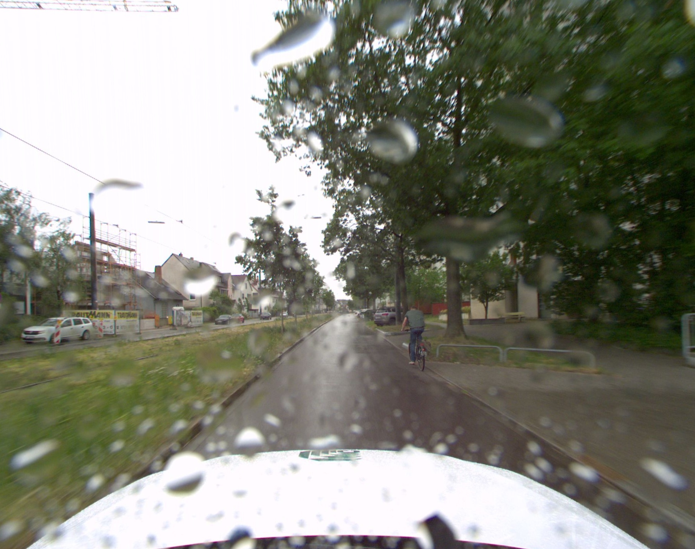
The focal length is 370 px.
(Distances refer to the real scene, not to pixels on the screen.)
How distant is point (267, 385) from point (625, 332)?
37.5 ft

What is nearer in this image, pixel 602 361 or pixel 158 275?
pixel 602 361

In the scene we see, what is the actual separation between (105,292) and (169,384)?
40.3m

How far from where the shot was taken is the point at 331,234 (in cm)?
2343

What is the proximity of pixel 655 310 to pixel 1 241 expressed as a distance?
2811cm

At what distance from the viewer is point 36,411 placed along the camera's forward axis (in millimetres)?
4261

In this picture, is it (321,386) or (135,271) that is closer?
(321,386)

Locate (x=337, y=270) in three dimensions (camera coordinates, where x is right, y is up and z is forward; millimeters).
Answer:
(-1472, 386, 47873)

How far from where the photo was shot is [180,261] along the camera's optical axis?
210 feet

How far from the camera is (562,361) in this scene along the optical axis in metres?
9.45

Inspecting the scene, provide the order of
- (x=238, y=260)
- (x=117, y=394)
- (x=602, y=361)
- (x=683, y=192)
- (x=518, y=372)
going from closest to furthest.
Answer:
(x=117, y=394) < (x=518, y=372) < (x=602, y=361) < (x=683, y=192) < (x=238, y=260)

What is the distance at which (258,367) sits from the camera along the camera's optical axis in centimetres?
890

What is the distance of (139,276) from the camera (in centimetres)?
5026

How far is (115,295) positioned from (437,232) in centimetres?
4021

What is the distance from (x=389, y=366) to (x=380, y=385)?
226 centimetres

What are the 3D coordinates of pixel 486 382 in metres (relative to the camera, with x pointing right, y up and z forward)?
(2.83, -2.21, 7.75)

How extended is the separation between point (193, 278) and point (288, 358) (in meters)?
58.2

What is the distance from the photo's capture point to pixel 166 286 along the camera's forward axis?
54900mm

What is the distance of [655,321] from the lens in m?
11.5

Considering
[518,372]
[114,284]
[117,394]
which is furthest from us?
[114,284]

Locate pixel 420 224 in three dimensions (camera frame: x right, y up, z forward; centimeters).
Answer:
(253, 173, 1367)

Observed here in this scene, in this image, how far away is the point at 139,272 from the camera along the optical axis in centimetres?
4355

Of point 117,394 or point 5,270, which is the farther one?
point 5,270
